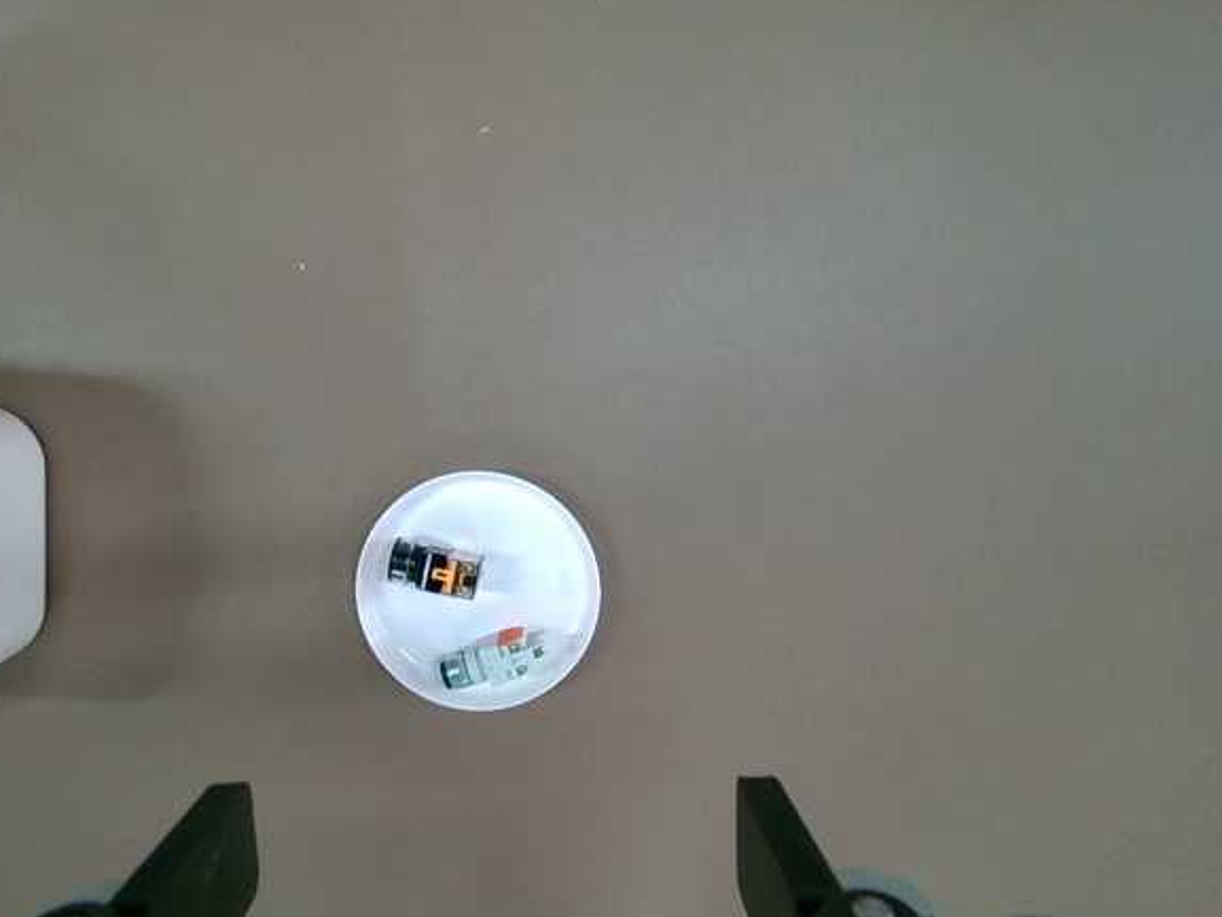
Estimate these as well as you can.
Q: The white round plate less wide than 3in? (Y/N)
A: N
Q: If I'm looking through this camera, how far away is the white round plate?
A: 24.9in
